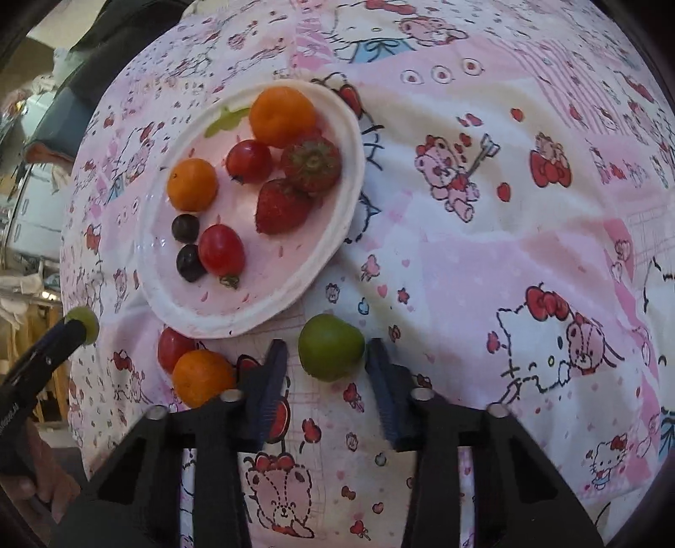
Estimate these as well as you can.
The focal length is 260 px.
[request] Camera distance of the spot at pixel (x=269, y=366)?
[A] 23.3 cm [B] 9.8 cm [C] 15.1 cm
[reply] [B]
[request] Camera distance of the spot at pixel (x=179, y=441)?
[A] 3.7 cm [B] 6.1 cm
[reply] [B]
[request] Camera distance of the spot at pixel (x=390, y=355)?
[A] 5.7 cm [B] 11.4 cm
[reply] [B]
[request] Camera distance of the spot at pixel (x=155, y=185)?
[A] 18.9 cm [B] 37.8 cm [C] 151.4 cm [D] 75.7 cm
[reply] [A]
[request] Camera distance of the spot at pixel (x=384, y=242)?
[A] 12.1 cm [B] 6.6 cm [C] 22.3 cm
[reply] [A]
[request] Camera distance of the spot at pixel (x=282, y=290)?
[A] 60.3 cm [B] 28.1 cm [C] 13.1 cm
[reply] [C]
